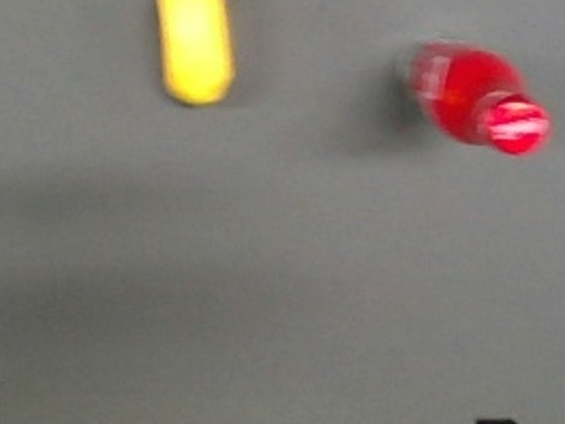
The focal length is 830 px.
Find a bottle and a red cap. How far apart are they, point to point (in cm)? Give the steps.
Bottle: at (474, 97), depth: about 41.1 cm
Red cap: at (512, 129), depth: about 37.9 cm
Offset in the image plane: about 2.0 cm
Depth offset = 41.1 - 37.9 = 3.2 cm
Straight-line distance = sqrt(offset in the image plane^2 + depth offset^2) = sqrt(2.0^2 + 3.2^2) = 3.8 cm
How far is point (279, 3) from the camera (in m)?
0.540
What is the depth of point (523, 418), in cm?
61.4
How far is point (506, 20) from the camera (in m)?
0.546
